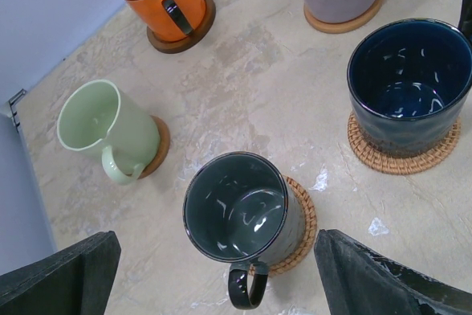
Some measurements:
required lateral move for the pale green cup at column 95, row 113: Left.
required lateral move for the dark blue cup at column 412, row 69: Right.
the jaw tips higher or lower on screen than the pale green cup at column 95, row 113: Lower.
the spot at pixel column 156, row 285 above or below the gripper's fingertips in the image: Below.
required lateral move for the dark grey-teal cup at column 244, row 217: Right.
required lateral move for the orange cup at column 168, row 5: Left.
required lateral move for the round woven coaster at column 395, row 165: Right.
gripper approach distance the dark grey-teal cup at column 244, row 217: 13 cm.
